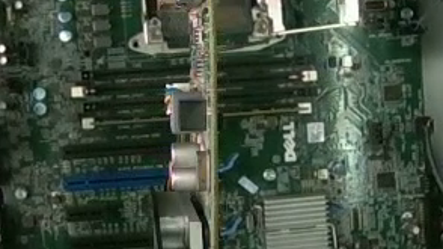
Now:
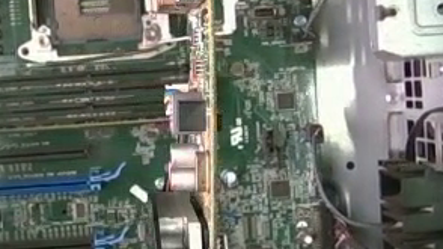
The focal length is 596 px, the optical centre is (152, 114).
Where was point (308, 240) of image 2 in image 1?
[415, 231]
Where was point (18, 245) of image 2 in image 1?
[127, 236]
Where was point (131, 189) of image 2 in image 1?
[240, 180]
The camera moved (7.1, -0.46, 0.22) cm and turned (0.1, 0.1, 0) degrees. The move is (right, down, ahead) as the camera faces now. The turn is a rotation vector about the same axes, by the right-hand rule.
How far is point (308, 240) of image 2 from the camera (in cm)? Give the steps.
Match in image 1: (415, 231)
Lens distortion: small
Without the rotation = (415, 231) rotated by (-0.1, -0.1, 0) degrees = (414, 232)
Parallax in x = 414 − 308 = 106 px
Pixels from centre = 414 − 152 = 262 px
Depth = (focal length × move right − pixels from centre × move ahead) ÷ parallax = (596 × 7.1 − 262 × 0.22) ÷ 106 = (4231.6 − 57.64) ÷ 106 = 4173.96 ÷ 106 = 39.4 cm
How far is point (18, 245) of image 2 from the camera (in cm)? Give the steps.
Match in image 1: (127, 236)
Lens distortion: small
Without the rotation = (127, 236) rotated by (-0.1, -0.1, 0) degrees = (126, 237)
Parallax in x = 126 − 18 = 108 px
Pixels from centre = 126 − 152 = -26 px
Depth = (focal length × move right − pixels from centre × move ahead) ÷ parallax = (596 × 7.1 − (-26) × 0.22) ÷ 108 = (4231.6 − (-5.72)) ÷ 108 = 4237.32 ÷ 108 = 39.2 cm
